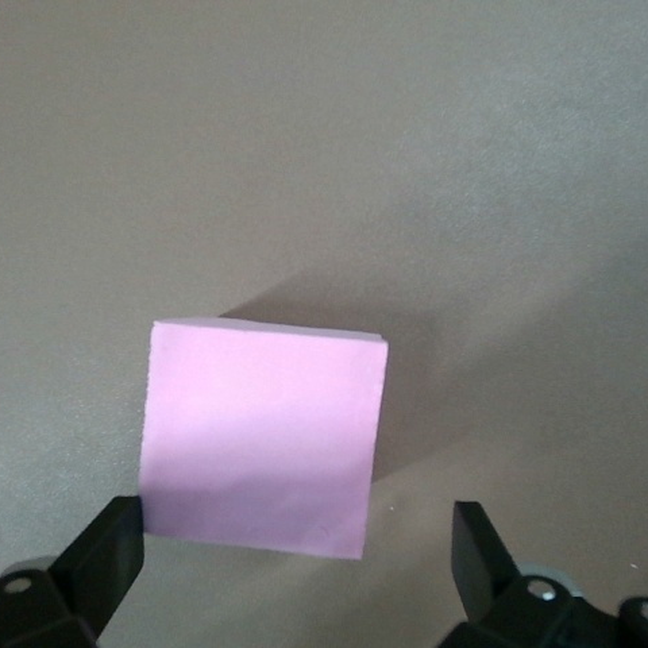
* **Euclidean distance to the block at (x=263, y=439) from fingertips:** 42 mm
